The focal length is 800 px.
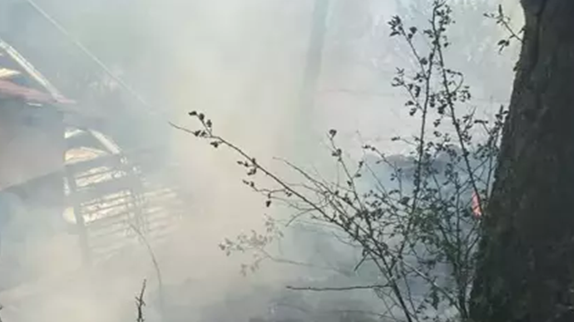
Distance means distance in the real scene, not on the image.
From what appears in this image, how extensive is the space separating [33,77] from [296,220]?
645 centimetres

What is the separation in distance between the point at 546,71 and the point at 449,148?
106 centimetres

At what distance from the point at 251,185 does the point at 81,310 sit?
483 cm

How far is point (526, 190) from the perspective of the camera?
13.1 ft

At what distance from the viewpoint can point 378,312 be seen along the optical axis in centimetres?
569

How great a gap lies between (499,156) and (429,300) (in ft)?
3.83

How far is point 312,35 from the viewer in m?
14.1

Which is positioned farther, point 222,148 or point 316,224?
point 222,148

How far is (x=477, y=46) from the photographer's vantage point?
67.1 ft

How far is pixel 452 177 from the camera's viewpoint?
4.59 meters

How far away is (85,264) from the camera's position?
11.0m

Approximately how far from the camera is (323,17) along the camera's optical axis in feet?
46.5

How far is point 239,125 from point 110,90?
3.16 m

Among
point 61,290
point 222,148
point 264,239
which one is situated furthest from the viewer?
point 222,148

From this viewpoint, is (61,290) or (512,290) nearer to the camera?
(512,290)

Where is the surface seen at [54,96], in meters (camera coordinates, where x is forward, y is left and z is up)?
(11.40, 3.39, 0.94)

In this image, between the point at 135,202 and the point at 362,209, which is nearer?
the point at 362,209

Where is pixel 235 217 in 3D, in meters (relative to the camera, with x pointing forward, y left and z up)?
(12.15, 0.80, -0.87)

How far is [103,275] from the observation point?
32.2ft

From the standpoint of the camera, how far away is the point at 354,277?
22.1ft

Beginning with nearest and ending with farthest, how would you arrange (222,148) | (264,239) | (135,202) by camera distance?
(264,239) → (135,202) → (222,148)

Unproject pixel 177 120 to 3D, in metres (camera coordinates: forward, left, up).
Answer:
(16.49, 2.28, 0.84)

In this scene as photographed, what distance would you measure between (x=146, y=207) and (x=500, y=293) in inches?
342
